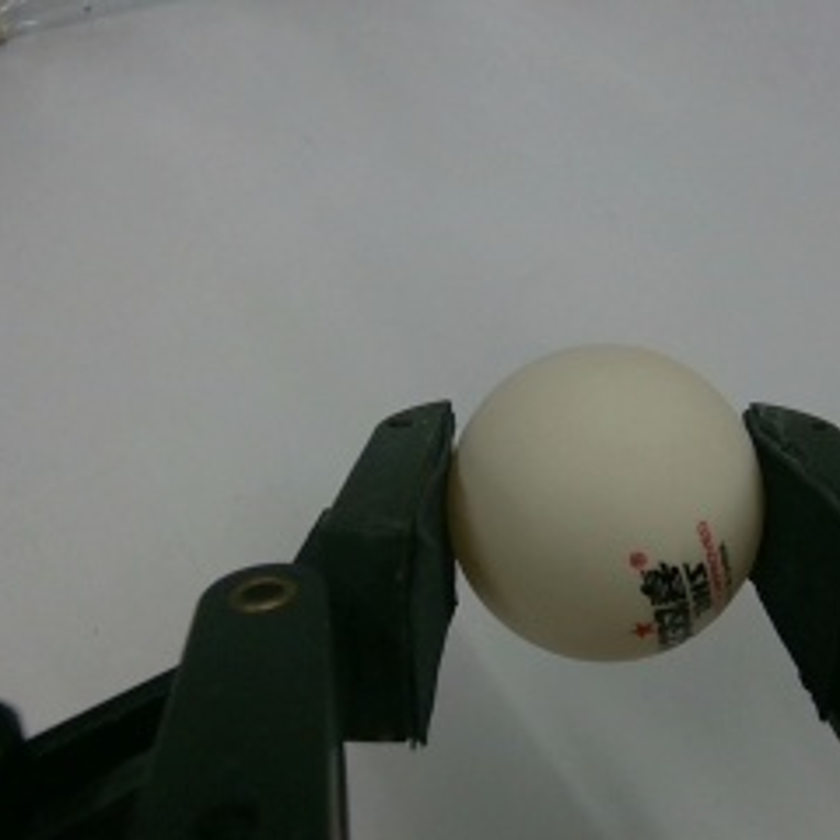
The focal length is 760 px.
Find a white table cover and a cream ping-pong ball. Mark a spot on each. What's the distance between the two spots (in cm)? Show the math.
White table cover: at (152, 264), depth ~ 19.1 cm
Cream ping-pong ball: at (603, 502), depth ~ 6.8 cm
Offset in the image plane ~ 11.3 cm
Depth offset = 19.1 - 6.8 = 12.3 cm
Straight-line distance = sqrt(offset in the image plane**2 + depth offset**2) = sqrt(11.3**2 + 12.3**2) = 16.7 cm
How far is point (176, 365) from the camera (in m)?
0.178
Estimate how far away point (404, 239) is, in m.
0.207
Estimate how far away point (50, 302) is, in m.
0.181
